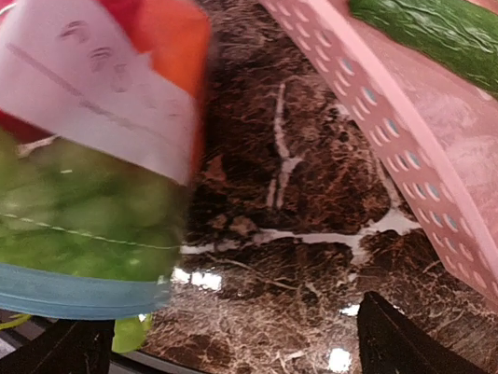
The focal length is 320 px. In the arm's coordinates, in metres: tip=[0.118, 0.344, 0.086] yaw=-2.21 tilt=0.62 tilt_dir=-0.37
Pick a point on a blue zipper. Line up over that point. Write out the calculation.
Blue zipper: at (87, 306)
Spot straight below the gripper: (261, 266)
Error right in the picture ≈ -0.027 m
Error up in the picture ≈ 0.011 m (as if seen from straight overhead; perspective puts the point's pixel below the landing spot)
Picture right, in the arm's axes = (cos(yaw), sin(yaw)) = (cos(-2.21), sin(-2.21)) = (-0.597, -0.803)
Picture up, in the arm's axes = (-sin(yaw), cos(yaw)) = (0.803, -0.597)
Move = error right × picture right + error up × picture up = -0.027 × (-0.597, -0.803) + 0.011 × (0.803, -0.597) = (0.025, 0.015) m
Target = tip + move = (0.118, 0.344) + (0.025, 0.015) = (0.143, 0.359) m
Distance to move = √(0.025² + 0.015²) = 0.029 m
Already lined up (within 0.02 m)? 0.029 ≥ 0.02, so no
